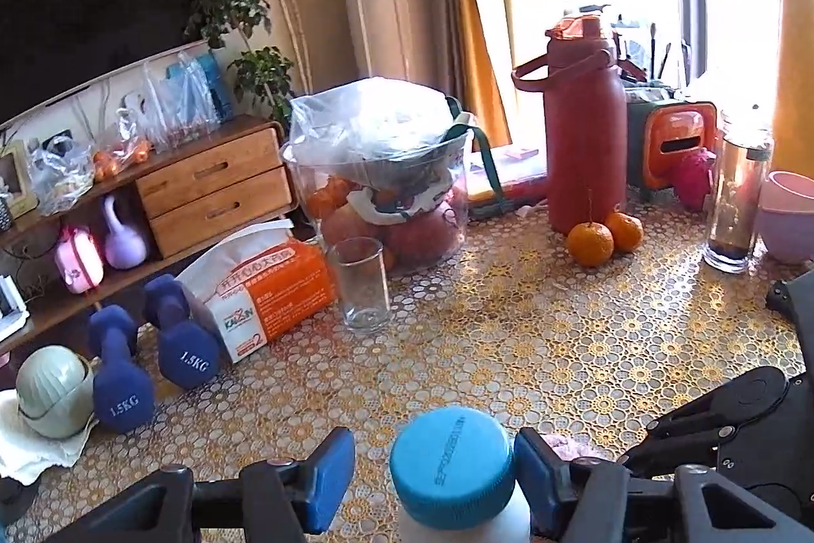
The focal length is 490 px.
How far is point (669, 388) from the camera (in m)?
0.371
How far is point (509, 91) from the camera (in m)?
1.561
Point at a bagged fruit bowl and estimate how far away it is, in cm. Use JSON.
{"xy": [389, 181], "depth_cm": 49.7}
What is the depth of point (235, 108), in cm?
163.2
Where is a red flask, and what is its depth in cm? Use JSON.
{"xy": [583, 136], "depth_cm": 50.9}
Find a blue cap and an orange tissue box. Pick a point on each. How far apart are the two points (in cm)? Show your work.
Blue cap: pixel (454, 467), depth ≈ 13.0 cm
Orange tissue box: pixel (272, 291), depth ≈ 45.8 cm
Difference in the image plane ≈ 17.8 cm
Depth difference = 45.8 - 13.0 = 32.8 cm
Distance = √(difference in the image plane² + depth difference²) = √(17.8² + 32.8²) = 37.3 cm
